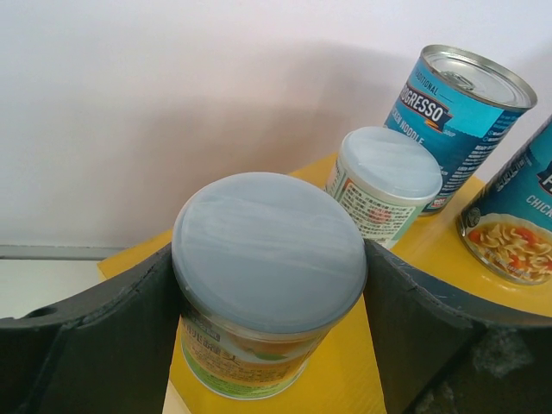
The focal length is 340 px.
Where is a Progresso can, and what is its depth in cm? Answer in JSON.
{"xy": [461, 101], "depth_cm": 21.5}
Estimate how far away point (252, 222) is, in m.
0.129
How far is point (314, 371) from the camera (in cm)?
18.3
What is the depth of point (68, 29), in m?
0.329
